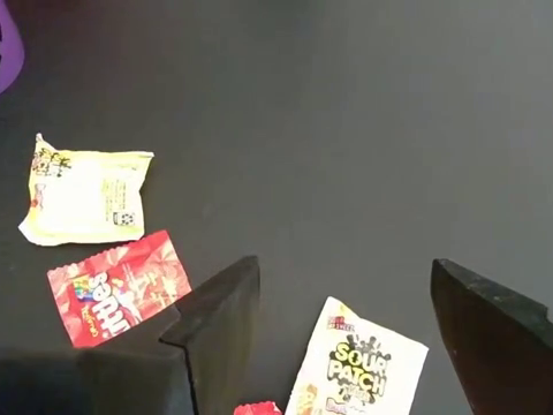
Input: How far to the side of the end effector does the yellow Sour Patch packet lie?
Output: Right by 14 mm.
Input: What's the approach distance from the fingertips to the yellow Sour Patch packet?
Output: Approx. 86 mm.
